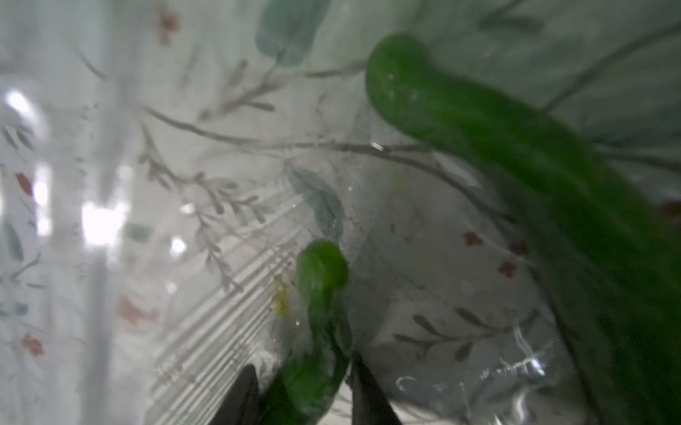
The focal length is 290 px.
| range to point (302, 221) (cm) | 8.3 |
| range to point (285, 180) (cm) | 8.0 |
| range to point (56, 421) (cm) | 15.6 |
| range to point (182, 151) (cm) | 8.4 |
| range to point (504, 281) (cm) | 7.7 |
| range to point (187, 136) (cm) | 8.2 |
